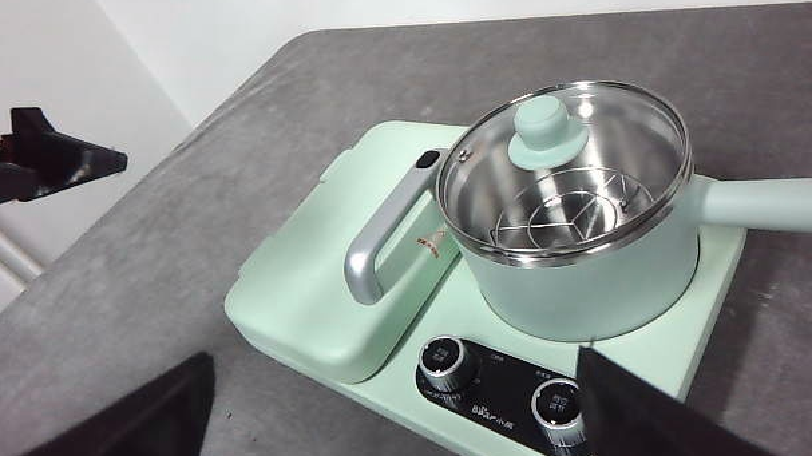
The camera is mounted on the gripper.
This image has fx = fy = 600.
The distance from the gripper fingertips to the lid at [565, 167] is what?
12.0 in

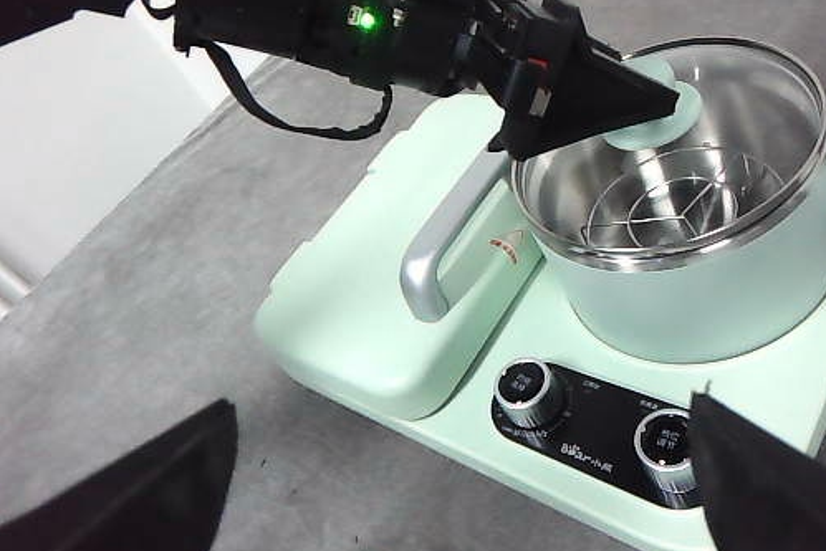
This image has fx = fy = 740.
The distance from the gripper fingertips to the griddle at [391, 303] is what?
13.5 in

